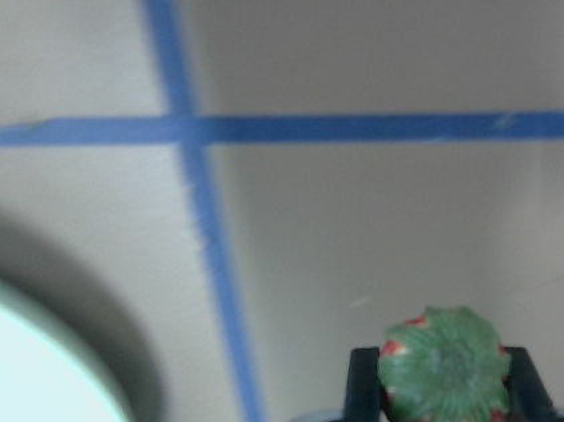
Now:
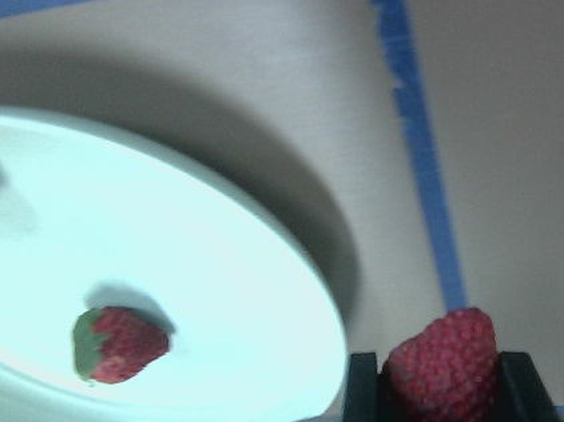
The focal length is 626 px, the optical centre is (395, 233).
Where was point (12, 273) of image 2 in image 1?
out of view
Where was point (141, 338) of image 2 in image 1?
out of view
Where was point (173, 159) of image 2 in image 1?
out of view
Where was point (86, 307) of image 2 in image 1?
out of view
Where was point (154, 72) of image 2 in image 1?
out of view
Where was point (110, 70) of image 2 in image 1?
out of view
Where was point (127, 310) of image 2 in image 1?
out of view
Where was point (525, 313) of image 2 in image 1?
out of view
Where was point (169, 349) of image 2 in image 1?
out of view
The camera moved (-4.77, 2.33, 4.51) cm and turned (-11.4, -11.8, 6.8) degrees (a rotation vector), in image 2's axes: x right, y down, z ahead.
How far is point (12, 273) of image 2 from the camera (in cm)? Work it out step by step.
In image 1: out of view, so can't triangulate
Depth ≈ 24.4 cm
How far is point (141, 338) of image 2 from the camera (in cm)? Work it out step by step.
In image 1: out of view, so can't triangulate
Depth ≈ 25.5 cm
